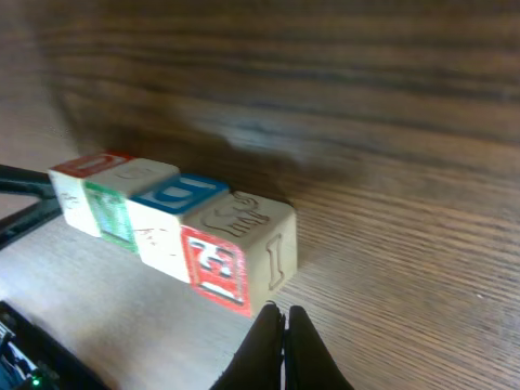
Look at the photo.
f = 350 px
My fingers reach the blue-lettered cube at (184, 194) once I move 0.037 m left, 0.016 m up and 0.048 m forward.
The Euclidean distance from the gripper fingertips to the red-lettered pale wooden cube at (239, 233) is 0.030 m.
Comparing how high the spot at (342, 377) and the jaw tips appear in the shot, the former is lower.
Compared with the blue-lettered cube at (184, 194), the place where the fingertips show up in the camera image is lower.
